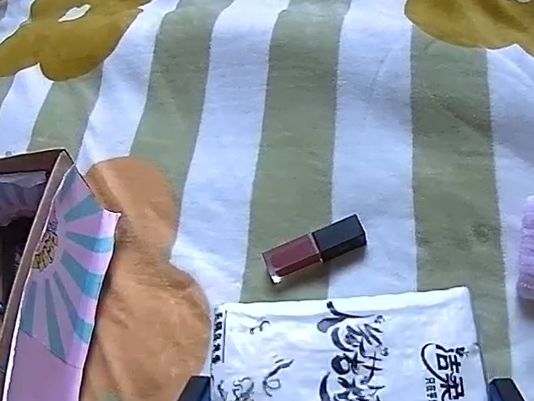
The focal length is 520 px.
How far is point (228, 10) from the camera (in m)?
0.525
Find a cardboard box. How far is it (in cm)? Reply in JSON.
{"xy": [43, 357], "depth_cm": 33.0}
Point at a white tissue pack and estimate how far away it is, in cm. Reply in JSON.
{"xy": [348, 399], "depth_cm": 10.5}
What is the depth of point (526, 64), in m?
0.443
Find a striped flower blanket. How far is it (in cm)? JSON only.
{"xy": [348, 60], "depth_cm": 47.0}
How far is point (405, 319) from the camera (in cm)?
11.4
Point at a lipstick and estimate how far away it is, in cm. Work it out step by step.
Location: (316, 248)
Opposite edges: (265, 271), (363, 228)
Apparent size = √((363 − 265)² + (271 − 228)²) = 107 px
Real size ≈ 8.4 cm
Depth = focal length × real size ÷ apparent size = 520 × 8.4 ÷ 107 = 40.8 cm
